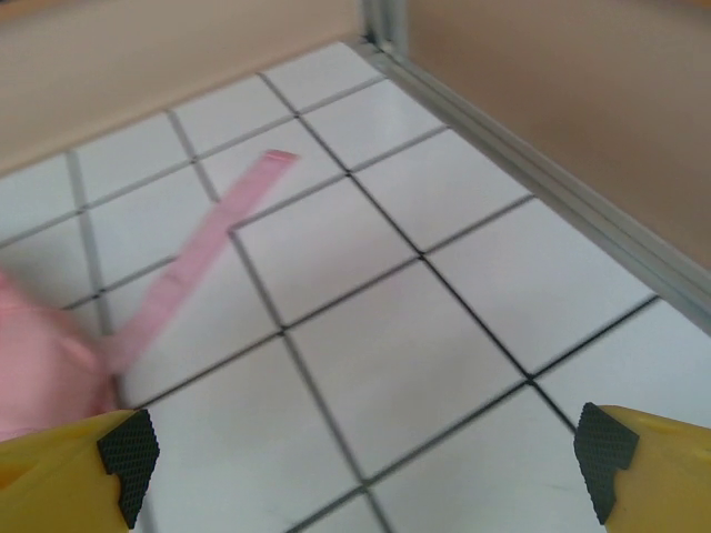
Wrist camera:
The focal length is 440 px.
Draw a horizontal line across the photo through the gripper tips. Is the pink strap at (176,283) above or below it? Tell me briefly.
The pink strap at (176,283) appears above the gripper tips in the photo.
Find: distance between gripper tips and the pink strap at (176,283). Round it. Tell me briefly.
About 24 centimeters.
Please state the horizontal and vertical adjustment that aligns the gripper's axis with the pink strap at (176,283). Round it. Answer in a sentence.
Move 12 centimeters to the left and 7 centimeters down.
